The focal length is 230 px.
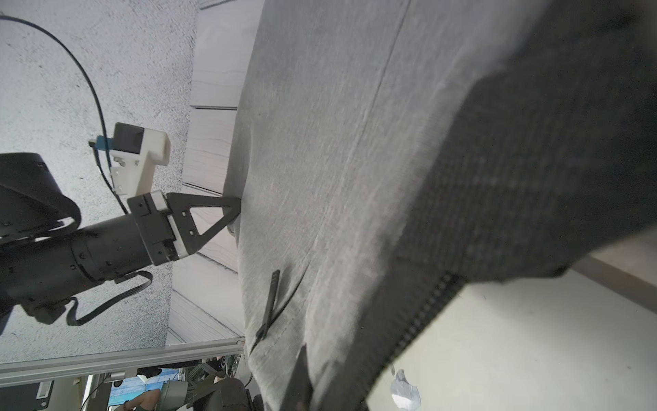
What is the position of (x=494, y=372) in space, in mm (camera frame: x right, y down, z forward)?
(106, 92, 144)

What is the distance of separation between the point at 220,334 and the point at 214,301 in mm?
125

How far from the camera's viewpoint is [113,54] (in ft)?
1.167

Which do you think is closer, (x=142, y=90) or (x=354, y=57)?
(x=354, y=57)

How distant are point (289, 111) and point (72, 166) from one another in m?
0.446

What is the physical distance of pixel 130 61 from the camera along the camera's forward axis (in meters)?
0.366

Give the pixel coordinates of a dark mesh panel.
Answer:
(533, 177)

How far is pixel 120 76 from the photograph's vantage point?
1.209ft

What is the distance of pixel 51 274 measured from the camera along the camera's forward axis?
0.652 ft

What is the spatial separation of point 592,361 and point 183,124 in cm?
53.9

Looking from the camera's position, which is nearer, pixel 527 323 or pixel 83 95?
pixel 527 323

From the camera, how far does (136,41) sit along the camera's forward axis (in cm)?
35.9

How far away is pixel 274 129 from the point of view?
211 mm

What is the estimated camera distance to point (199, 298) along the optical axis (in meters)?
0.585

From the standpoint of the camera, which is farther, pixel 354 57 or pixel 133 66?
pixel 133 66

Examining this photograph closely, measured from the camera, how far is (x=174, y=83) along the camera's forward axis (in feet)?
1.288

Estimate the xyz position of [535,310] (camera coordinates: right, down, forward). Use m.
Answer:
(0.121, 0.052, 0.131)

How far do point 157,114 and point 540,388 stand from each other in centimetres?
55.6
